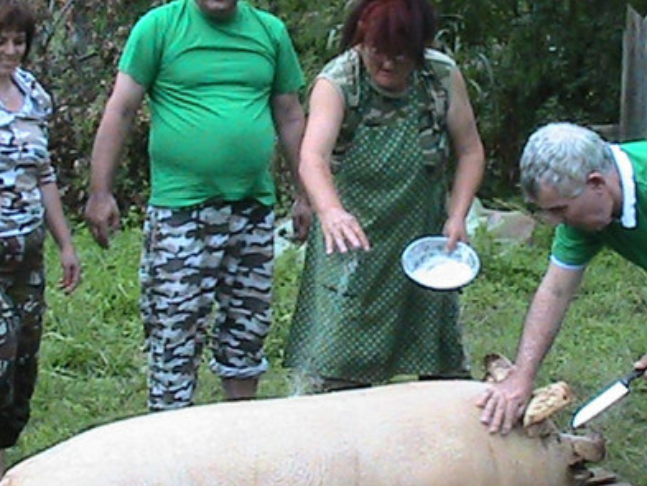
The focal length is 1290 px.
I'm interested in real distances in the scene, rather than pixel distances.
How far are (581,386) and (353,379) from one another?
186 cm

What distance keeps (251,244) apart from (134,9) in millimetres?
6171

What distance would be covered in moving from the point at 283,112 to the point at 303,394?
1.00 meters

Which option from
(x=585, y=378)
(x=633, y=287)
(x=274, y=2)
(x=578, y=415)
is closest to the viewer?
(x=578, y=415)

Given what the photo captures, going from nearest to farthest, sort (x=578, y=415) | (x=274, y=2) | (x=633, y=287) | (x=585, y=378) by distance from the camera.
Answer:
(x=578, y=415) → (x=585, y=378) → (x=633, y=287) → (x=274, y=2)

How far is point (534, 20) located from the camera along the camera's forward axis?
10876 mm

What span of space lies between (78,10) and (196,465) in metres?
7.33

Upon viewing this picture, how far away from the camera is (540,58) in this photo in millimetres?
10866

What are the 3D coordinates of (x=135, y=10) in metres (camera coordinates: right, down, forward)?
(-1.46, -1.81, 10.17)

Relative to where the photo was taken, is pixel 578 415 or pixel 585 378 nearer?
pixel 578 415

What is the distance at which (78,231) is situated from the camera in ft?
30.6

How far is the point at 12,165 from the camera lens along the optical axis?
4034 mm

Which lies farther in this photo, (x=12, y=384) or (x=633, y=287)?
(x=633, y=287)

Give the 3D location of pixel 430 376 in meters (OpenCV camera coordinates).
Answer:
(0.36, 0.45, 4.30)

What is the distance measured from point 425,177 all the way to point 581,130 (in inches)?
34.1

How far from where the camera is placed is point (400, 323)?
13.8 ft

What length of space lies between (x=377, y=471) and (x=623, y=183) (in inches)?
40.2

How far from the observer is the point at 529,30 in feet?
35.6

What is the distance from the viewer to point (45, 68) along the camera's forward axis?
981 centimetres

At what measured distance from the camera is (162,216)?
4.29 metres

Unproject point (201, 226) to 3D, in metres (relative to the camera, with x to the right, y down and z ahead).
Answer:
(-0.40, -0.05, 4.28)

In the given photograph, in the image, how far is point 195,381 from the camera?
4437 millimetres

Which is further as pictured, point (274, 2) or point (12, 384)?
point (274, 2)
